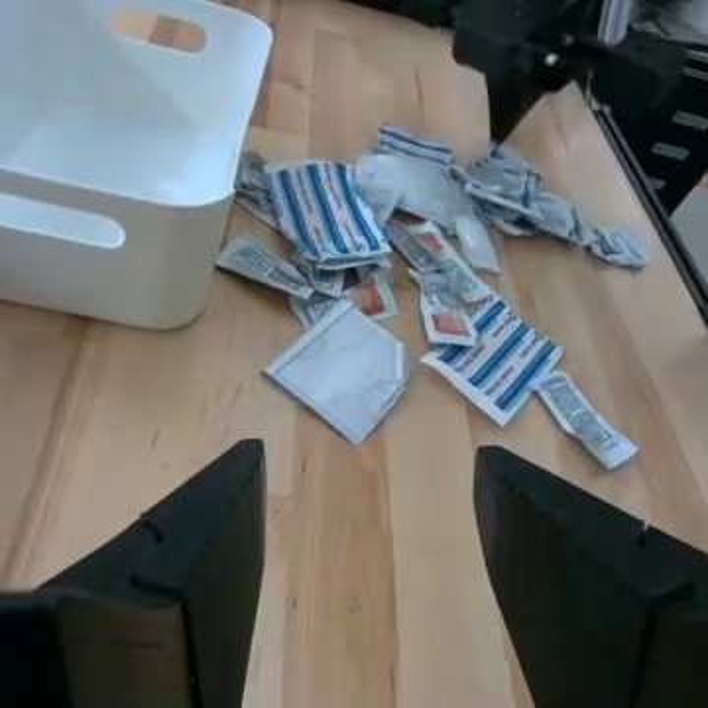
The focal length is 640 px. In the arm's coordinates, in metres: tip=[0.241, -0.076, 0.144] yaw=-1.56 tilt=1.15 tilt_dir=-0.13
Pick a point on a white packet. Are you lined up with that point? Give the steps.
White packet: at (579, 419)
Spot straight below the gripper: (235, 706)
Offset right in the picture ≈ 0.164 m
Offset up in the picture ≈ 0.146 m
Picture right, in the arm's axes = (cos(yaw), sin(yaw)) = (cos(-1.56), sin(-1.56)) = (0.011, -1.000)
Picture up, in the arm's axes = (-sin(yaw), cos(yaw)) = (1.000, 0.011)
Move = offset right × picture right + offset up × picture up = 0.164 × (0.011, -1.000) + 0.146 × (1.000, 0.011) = (0.148, -0.162) m
Target = tip + move = (0.241, -0.076) + (0.148, -0.162) = (0.389, -0.238) m
Distance to move = √(0.148² + (-0.162)²) = 0.219 m
Lined up (within 0.02 m)? 0.219 ≥ 0.02, so no
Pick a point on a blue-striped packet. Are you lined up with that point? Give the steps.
Blue-striped packet: at (325, 217)
Spot straight below the gripper: (235, 706)
Offset right in the picture ≈ 0.023 m
Offset up in the picture ≈ 0.248 m
Picture right, in the arm's axes = (cos(yaw), sin(yaw)) = (cos(-1.56), sin(-1.56)) = (0.011, -1.000)
Picture up, in the arm's axes = (-sin(yaw), cos(yaw)) = (1.000, 0.011)
Move = offset right × picture right + offset up × picture up = 0.023 × (0.011, -1.000) + 0.248 × (1.000, 0.011) = (0.248, -0.020) m
Target = tip + move = (0.241, -0.076) + (0.248, -0.020) = (0.489, -0.096) m
Distance to move = √(0.248² + (-0.020)²) = 0.249 m
Lined up (within 0.02 m)? 0.249 ≥ 0.02, so no
